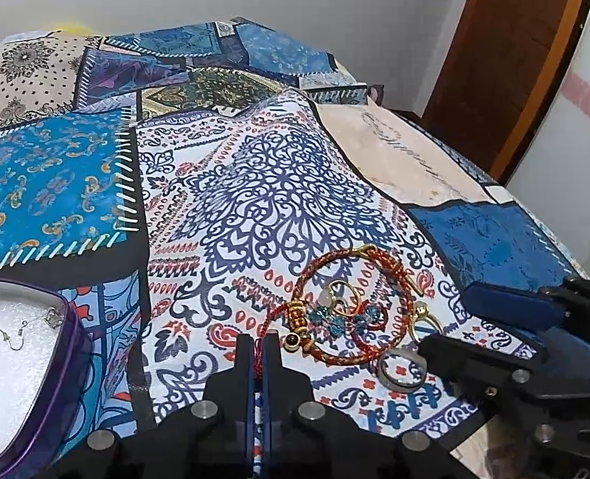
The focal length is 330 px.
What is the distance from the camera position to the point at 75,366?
11.4 centimetres

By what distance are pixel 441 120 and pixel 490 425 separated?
87.44 inches

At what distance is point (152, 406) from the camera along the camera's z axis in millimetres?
99

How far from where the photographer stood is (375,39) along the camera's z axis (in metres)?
1.619

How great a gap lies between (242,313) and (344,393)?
0.052 meters

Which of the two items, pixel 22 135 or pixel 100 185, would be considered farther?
pixel 22 135

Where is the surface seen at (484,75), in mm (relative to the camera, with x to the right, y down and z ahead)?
(1112, -948, 1528)

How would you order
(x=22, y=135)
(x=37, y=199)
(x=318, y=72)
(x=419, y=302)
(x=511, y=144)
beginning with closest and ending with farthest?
(x=419, y=302) < (x=37, y=199) < (x=22, y=135) < (x=318, y=72) < (x=511, y=144)

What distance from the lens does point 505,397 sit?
0.090 m

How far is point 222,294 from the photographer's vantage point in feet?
0.440

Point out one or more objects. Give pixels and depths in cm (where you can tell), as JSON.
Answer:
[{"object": "gold ring", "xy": [424, 321]}, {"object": "red braided bracelet", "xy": [389, 262]}, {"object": "wooden door", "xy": [525, 20]}, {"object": "silver ring", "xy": [401, 370]}, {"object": "purple heart-shaped box", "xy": [71, 345], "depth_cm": 11.3}]

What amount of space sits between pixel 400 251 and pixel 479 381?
91 millimetres

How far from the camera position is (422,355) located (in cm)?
13.3

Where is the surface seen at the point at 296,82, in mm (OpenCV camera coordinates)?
(8, -296, 580)

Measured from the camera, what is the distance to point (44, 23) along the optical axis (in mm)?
825

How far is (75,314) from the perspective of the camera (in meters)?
0.122

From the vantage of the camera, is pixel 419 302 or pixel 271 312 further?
pixel 419 302

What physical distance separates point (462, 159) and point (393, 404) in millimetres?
349
